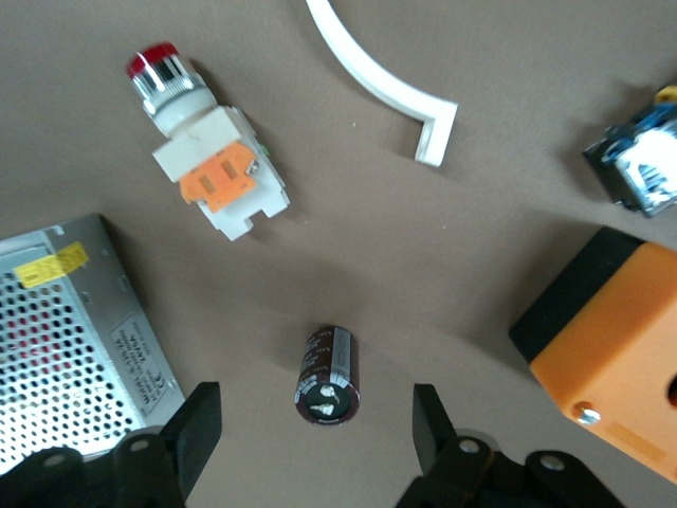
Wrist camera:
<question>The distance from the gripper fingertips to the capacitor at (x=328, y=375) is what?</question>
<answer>0.021 m.</answer>
